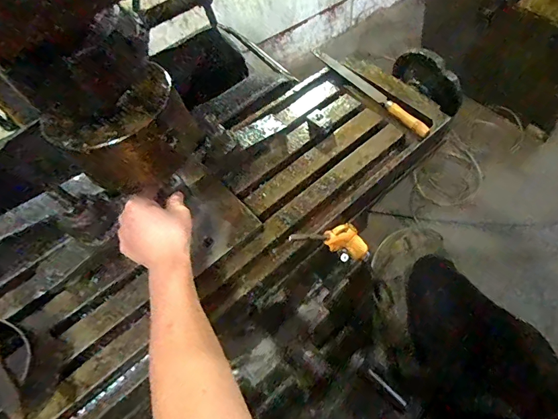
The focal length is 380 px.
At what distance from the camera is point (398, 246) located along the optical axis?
123.7cm

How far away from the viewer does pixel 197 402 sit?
0.308 meters

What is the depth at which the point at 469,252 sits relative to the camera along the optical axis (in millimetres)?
1260

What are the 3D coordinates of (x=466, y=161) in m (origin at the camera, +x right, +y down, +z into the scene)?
(0.756, -0.193, 1.435)

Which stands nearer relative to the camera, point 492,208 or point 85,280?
point 85,280

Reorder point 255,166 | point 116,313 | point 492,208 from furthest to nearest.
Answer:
1. point 492,208
2. point 255,166
3. point 116,313

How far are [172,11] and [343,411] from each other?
553mm

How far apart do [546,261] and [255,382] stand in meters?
1.112

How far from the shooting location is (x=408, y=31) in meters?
2.085

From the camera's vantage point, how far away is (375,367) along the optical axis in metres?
0.619

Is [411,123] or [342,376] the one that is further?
[342,376]

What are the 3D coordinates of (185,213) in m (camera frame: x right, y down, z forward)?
(-0.106, 0.003, 0.470)

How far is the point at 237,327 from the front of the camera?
2.032 ft

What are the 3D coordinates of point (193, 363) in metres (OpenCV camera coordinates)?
(-0.066, 0.122, 0.336)

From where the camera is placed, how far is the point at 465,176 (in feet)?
4.702

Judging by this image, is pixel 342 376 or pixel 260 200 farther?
pixel 342 376

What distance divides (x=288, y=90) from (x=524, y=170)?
120.5 cm

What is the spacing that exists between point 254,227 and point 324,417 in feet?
0.959

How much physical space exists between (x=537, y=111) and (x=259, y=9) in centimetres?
135.4

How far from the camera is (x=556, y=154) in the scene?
137.6 cm

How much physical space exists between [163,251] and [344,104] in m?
0.358

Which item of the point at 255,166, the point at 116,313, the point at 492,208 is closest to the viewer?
the point at 116,313

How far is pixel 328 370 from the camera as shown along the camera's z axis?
0.598 m
